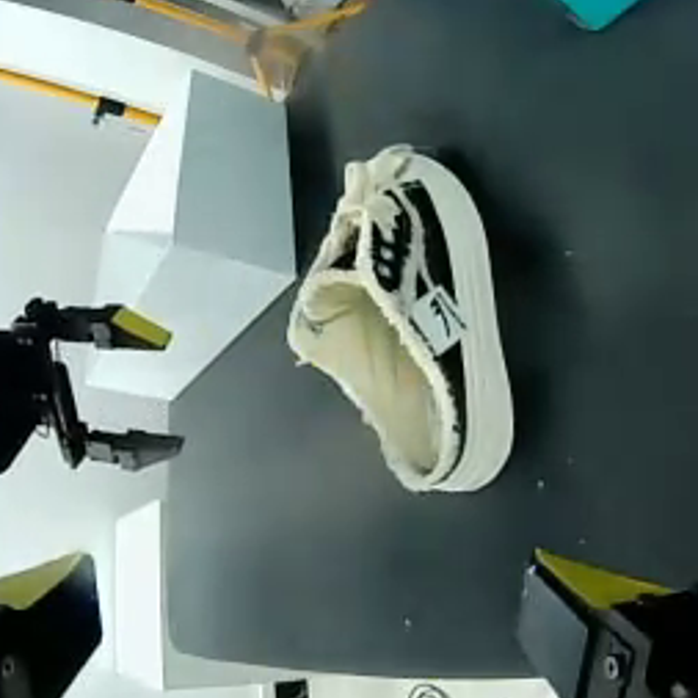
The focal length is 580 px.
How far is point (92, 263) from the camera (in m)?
1.78
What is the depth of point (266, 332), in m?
0.64
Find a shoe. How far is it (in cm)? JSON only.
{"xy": [406, 337], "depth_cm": 31.7}
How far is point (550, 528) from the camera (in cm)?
29.8
